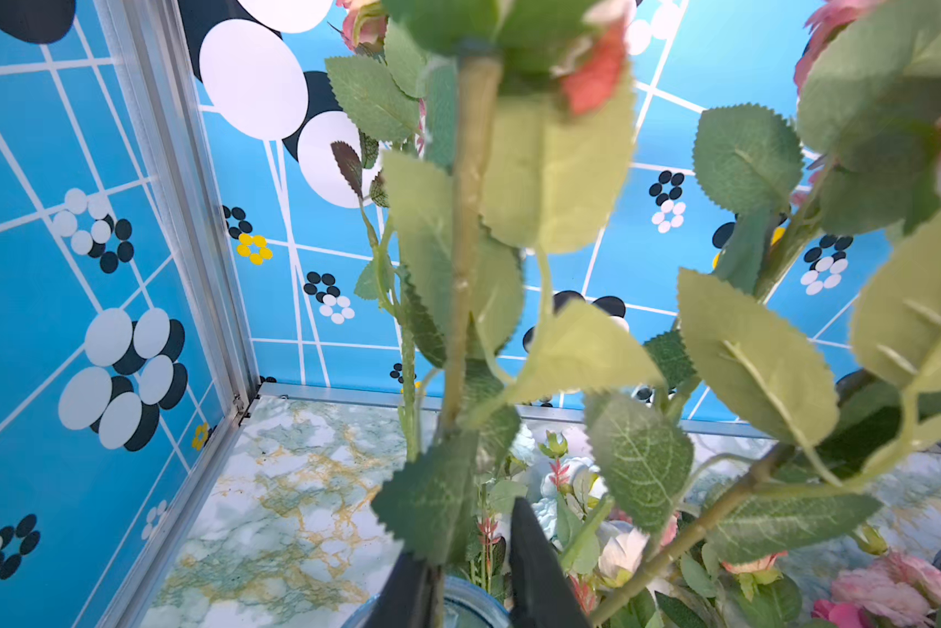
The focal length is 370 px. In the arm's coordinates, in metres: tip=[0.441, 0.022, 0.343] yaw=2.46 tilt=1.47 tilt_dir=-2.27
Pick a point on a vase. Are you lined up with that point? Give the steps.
Vase: pixel (474, 616)
Where the gripper would land if lowered vertically: (468, 517)
Gap right in the picture ~ 0.021 m
Gap up in the picture ~ 0.021 m, ignoring height (the point only appears below the landing spot because of the viewpoint)
Picture right, in the arm's axes = (cos(yaw), sin(yaw)) = (cos(2.46), sin(2.46)) = (-0.777, 0.630)
Picture up, in the arm's axes = (-sin(yaw), cos(yaw)) = (-0.630, -0.777)
Move = gap right * picture right + gap up * picture up = 0.021 * (-0.777, 0.630) + 0.021 * (-0.630, -0.777) = (-0.030, -0.003) m
Goal = tip + move = (0.441, 0.022) + (-0.030, -0.003) = (0.411, 0.019) m
Length of the move = sqrt((-0.030)**2 + (-0.003)**2) = 0.030 m
Lined up (within 0.02 m)? 0.030 >= 0.02, so no
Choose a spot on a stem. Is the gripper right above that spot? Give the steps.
Stem: pixel (644, 575)
Where the gripper would land if lowered vertically: (468, 517)
Gap right in the picture ~ 0.080 m
Gap up in the picture ~ 0.017 m, ignoring height (the point only appears below the landing spot because of the viewpoint)
Picture right, in the arm's axes = (cos(yaw), sin(yaw)) = (cos(2.46), sin(2.46)) = (-0.777, 0.630)
Picture up, in the arm's axes = (-sin(yaw), cos(yaw)) = (-0.630, -0.777)
Move = gap right * picture right + gap up * picture up = 0.080 * (-0.777, 0.630) + 0.017 * (-0.630, -0.777) = (-0.073, 0.037) m
Goal = tip + move = (0.441, 0.022) + (-0.073, 0.037) = (0.368, 0.059) m
Length of the move = sqrt((-0.073)**2 + 0.037**2) = 0.082 m
Lined up (within 0.02 m)? 0.082 >= 0.02, so no
